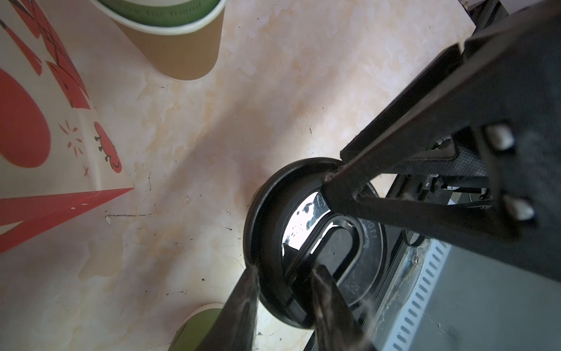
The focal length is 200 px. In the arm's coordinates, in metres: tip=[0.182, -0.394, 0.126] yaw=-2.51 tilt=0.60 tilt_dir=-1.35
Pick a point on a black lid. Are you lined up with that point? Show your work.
Black lid: pixel (266, 230)
Where the gripper would land if lowered vertically: (281, 280)
Gap right in the image: about -0.006 m
Gap up in the image: about 0.022 m
Image right, in the arm's axes = (cos(yaw), sin(yaw)) = (cos(-2.51), sin(-2.51)) = (-0.807, -0.590)
Image up, in the arm's axes = (-sin(yaw), cos(yaw)) = (0.590, -0.807)
Move = gap right * image right + gap up * image up = -0.006 * (-0.807, -0.590) + 0.022 * (0.590, -0.807) = (0.018, -0.014) m
New position = tip + move = (0.182, -0.394) + (0.018, -0.014) = (0.200, -0.408) m
Distance to move = sqrt(0.018^2 + (-0.014)^2) = 0.023 m
Lined up (within 0.02 m)? 0.023 >= 0.02, so no
